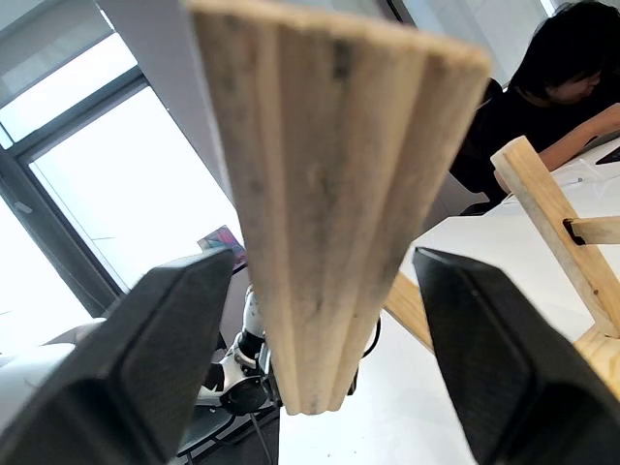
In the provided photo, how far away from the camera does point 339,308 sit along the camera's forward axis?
8.9 centimetres

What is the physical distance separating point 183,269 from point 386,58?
64 mm

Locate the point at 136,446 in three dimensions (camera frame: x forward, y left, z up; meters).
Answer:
(0.062, 0.038, -0.042)

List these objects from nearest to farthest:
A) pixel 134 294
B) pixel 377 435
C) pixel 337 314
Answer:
pixel 134 294 < pixel 337 314 < pixel 377 435

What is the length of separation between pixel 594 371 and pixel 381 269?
4.5cm

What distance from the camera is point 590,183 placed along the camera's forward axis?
2.152 ft

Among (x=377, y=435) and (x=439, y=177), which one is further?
(x=377, y=435)

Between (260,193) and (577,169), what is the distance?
3.374 ft

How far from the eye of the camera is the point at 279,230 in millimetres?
67

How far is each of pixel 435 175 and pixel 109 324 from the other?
76 mm

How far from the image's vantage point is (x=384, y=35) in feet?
0.14

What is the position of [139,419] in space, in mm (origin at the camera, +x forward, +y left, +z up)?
(60, 36, -36)

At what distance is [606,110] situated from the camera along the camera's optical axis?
2.723 ft

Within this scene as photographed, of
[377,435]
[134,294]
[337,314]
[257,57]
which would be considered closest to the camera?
[257,57]

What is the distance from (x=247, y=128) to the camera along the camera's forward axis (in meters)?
0.05

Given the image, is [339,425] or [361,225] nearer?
[361,225]

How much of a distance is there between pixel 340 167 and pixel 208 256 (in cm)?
5.2

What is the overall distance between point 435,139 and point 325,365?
9.3 centimetres

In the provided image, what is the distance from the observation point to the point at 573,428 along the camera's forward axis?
4.5cm

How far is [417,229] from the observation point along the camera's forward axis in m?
0.07

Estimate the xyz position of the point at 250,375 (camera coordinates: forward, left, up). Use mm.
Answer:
(405, 88, -178)

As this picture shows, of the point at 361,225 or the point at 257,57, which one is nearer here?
the point at 257,57

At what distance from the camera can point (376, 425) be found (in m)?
0.38
